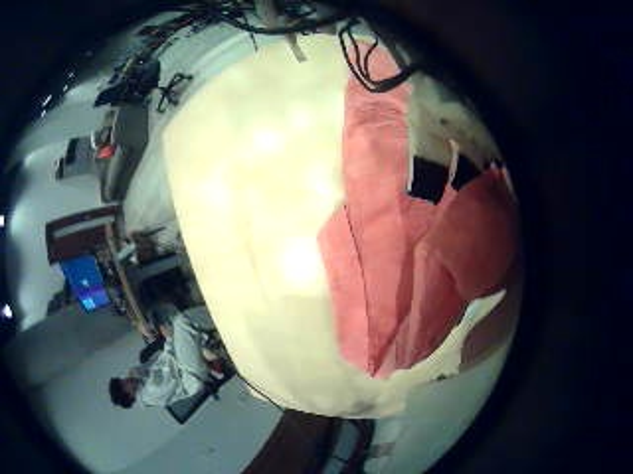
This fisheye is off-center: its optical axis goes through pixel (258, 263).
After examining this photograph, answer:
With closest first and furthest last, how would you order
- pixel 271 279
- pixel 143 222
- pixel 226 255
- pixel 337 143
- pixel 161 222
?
pixel 337 143
pixel 271 279
pixel 226 255
pixel 161 222
pixel 143 222

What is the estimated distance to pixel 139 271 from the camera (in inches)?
30.30

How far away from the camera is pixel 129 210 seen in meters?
2.568

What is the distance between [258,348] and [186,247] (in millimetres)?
248

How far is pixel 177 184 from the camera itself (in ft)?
0.805

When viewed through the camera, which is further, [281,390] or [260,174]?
[281,390]

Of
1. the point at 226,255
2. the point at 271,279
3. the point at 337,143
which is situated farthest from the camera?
the point at 226,255

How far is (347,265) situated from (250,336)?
0.221 m

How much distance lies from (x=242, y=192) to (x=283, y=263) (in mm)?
107

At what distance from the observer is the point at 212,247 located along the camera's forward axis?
24.1 cm

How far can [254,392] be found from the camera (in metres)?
0.354

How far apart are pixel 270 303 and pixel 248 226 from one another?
0.115m

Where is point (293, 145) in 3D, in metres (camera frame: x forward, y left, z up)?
(0.131, -0.038, 0.128)

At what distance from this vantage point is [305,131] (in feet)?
0.390

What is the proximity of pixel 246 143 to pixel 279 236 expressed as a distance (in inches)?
5.07

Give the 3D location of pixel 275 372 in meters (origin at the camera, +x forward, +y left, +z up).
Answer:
(0.266, -0.036, -0.232)

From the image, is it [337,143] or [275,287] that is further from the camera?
[275,287]

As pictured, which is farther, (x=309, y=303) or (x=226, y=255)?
(x=226, y=255)

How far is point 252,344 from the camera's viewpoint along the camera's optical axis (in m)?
0.271

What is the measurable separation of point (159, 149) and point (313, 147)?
7.881 ft

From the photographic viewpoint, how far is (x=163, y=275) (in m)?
1.799

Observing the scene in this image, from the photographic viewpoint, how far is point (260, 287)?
21.5 cm

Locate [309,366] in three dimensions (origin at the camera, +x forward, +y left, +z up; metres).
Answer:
(0.215, -0.087, -0.179)
